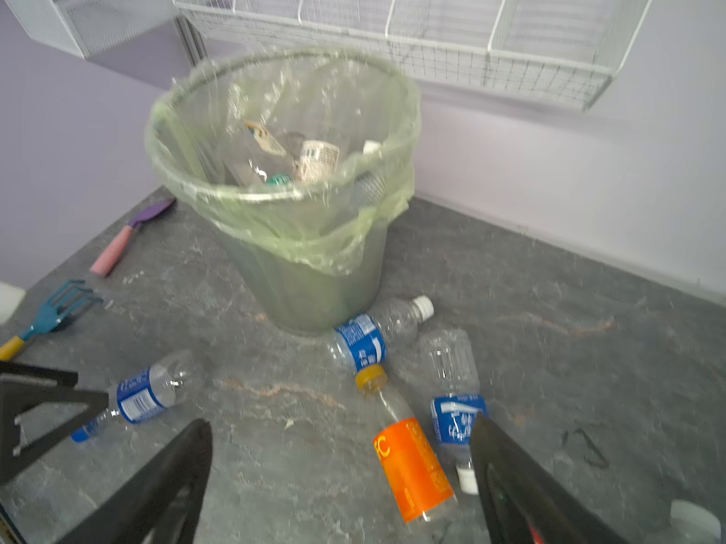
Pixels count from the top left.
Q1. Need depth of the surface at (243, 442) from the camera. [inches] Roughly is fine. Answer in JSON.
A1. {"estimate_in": 15}

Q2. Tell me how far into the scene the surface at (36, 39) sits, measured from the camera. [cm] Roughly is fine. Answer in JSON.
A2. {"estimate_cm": 41}

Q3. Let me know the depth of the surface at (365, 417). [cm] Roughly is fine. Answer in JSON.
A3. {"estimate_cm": 41}

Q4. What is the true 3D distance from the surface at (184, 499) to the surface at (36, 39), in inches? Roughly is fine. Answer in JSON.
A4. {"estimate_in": 27}

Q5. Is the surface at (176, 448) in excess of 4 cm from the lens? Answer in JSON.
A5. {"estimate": true}

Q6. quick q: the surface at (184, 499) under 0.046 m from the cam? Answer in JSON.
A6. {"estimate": false}

